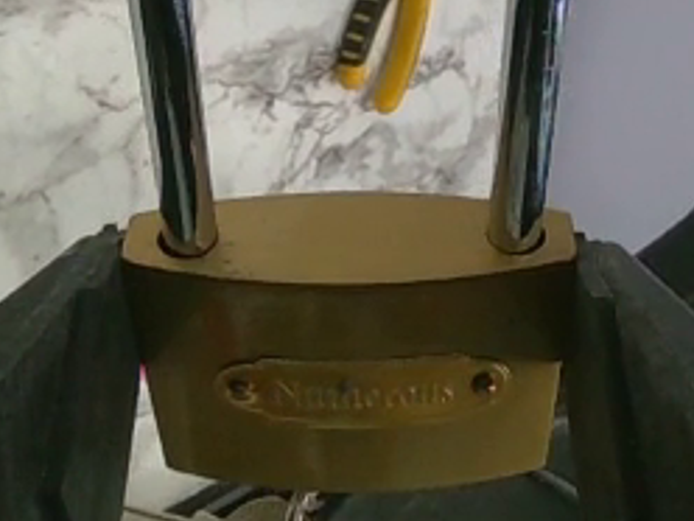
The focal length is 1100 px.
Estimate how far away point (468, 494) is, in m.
0.182
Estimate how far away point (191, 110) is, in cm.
12.9
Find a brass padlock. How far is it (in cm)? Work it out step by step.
Position in the image: (351, 337)
Endpoints: (141, 74), (558, 74)
Size in pixels = 558 - 141 = 417 px
Actual size ≈ 4.7 cm
Distance = focal length × actual size / size in pixels = 1100 × 4.7 / 417 = 12.4 cm
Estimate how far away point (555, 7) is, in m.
0.122
